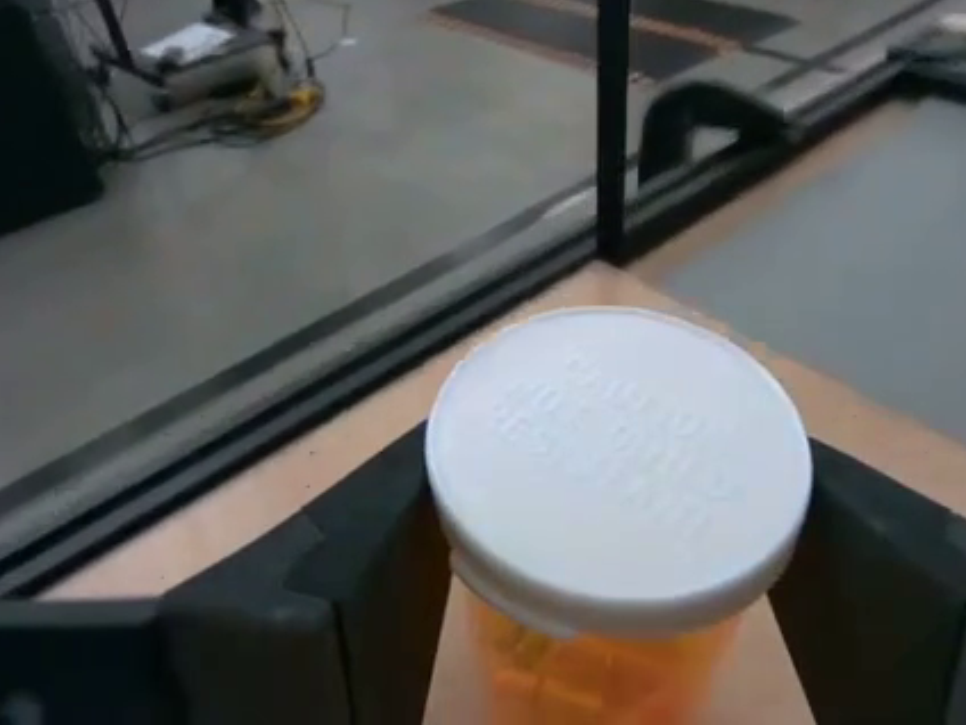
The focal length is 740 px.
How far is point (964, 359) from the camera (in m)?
0.26
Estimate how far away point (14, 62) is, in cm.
202.5
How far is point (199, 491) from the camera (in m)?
0.21
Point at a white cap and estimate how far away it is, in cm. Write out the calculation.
Location: (623, 454)
Opposite edges: (429, 475), (810, 466)
Span in pixels = √((810 − 429)² + (475 − 466)²) = 381 px
Real span ≈ 4.3 cm
Distance from the camera = focal length × real span ÷ span in pixels = 740 × 4.3 ÷ 381 = 8.4 cm
